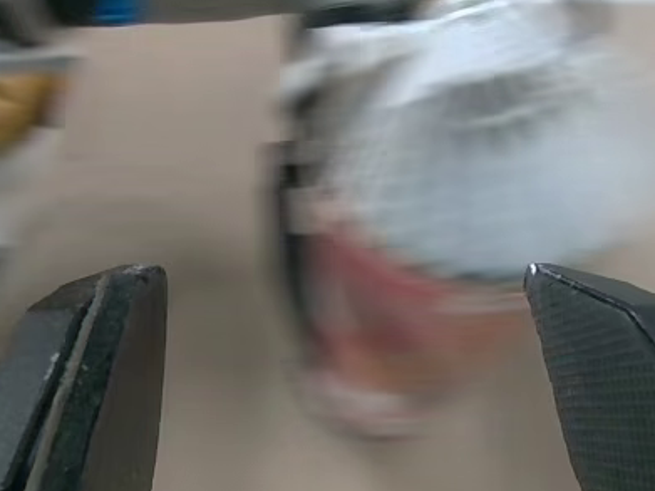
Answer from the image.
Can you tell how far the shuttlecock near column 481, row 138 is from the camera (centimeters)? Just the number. 16.0
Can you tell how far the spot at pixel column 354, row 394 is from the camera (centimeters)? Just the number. 23.7
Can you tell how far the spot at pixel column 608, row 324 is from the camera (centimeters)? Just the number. 8.3
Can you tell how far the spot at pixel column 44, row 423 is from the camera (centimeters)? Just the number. 6.0
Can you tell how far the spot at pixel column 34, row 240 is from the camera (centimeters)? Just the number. 34.0
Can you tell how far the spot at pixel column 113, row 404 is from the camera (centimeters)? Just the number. 6.8
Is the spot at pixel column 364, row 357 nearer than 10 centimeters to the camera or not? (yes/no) No.
